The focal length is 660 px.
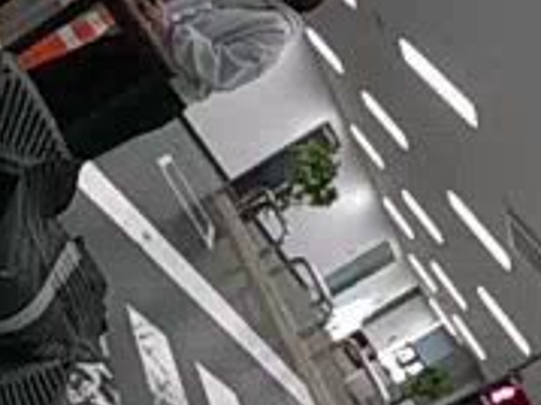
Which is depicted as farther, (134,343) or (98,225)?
(98,225)

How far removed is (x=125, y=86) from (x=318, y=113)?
237.35 inches

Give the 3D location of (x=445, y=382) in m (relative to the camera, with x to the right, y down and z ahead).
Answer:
(2.265, 2.322, 8.261)

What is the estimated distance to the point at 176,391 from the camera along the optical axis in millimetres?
3323

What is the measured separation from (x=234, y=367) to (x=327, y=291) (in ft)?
11.901

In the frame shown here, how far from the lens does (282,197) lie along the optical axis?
26.859ft

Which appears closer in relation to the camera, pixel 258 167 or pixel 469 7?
pixel 469 7

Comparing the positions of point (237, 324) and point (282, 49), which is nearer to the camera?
point (282, 49)

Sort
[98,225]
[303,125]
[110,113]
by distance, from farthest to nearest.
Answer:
[303,125] → [98,225] → [110,113]

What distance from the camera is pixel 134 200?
200.08 inches

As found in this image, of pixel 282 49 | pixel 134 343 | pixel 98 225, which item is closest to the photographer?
pixel 282 49

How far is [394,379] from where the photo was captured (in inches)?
326.38

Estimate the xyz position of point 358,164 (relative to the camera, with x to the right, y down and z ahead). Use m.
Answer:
(1.088, -0.458, 8.190)

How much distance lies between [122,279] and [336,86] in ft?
16.668

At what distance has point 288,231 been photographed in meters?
8.300

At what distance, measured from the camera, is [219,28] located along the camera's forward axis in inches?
93.31

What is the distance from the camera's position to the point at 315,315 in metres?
8.243

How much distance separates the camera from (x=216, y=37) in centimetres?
236.0

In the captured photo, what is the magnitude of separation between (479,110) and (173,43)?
380.5 cm

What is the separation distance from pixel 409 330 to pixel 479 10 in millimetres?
4816

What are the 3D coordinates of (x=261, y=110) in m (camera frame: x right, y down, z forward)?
(-0.106, -1.112, 8.142)

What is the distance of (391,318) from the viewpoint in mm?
8294

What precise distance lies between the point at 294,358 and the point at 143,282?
3.548 m
